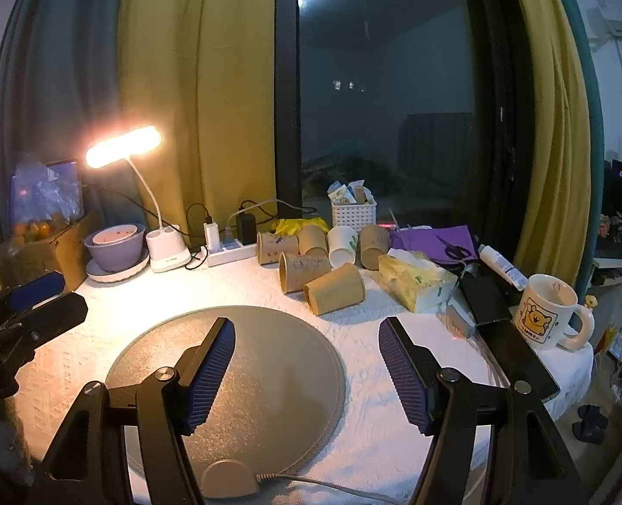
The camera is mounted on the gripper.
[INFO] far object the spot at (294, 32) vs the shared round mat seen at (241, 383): spot at (294, 32)
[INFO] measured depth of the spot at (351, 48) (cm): 67.6
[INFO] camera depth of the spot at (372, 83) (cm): 74.0
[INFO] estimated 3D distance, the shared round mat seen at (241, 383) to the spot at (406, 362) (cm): 26.1
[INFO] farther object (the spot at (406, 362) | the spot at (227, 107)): spot at (227, 107)
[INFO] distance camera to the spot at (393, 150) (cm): 84.4
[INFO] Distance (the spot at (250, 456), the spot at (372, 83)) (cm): 96.5
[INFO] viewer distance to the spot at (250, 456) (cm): 19.6
